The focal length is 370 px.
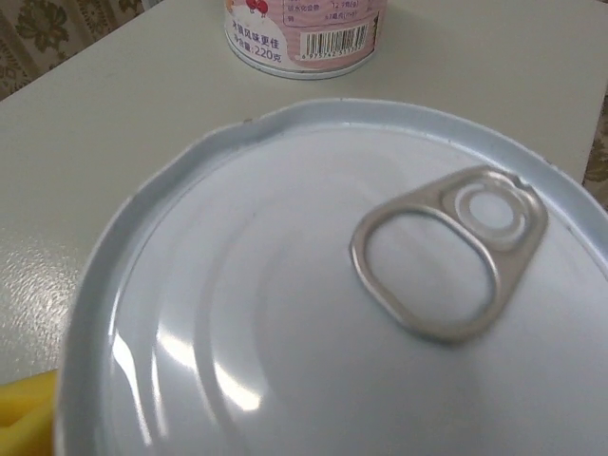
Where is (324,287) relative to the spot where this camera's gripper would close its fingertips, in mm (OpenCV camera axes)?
(4, -20, 7)

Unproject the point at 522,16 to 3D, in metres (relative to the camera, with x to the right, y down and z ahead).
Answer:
(0.115, -0.113, 0.196)

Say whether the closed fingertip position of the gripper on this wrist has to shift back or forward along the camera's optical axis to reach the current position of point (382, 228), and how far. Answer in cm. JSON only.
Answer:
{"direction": "forward", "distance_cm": 1.8}

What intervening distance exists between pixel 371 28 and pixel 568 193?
9.9 cm

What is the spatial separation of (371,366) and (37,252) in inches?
4.11

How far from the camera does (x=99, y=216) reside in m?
0.120

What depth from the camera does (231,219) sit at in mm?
109

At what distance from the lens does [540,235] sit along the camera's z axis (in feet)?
0.372

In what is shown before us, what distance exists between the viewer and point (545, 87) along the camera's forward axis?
0.542 ft

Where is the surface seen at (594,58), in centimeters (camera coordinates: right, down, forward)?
(14.0, -8.3, 17.9)

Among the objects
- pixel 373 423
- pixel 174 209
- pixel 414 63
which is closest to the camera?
pixel 373 423

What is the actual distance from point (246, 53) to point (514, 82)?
0.121 meters

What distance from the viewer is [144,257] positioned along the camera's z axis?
101mm

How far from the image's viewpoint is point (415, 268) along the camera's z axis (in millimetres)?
105

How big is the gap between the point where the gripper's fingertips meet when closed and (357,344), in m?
0.013

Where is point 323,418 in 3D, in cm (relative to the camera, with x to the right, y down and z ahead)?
(0.4, 4.3, 8.3)

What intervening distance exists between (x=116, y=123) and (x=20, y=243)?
5.5 centimetres

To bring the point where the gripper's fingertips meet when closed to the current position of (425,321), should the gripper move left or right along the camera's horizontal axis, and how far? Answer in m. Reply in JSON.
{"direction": "right", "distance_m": 0.030}

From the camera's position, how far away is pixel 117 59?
0.530ft

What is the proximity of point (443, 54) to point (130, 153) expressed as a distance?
5.74 inches

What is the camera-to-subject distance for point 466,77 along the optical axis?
0.166m

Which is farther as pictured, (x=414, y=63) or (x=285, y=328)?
(x=414, y=63)

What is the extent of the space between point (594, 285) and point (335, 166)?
0.275ft

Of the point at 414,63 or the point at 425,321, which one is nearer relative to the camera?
the point at 425,321

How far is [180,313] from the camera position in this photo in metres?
0.093

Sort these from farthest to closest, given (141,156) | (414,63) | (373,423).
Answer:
(414,63) → (141,156) → (373,423)

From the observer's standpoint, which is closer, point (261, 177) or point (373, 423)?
point (373, 423)
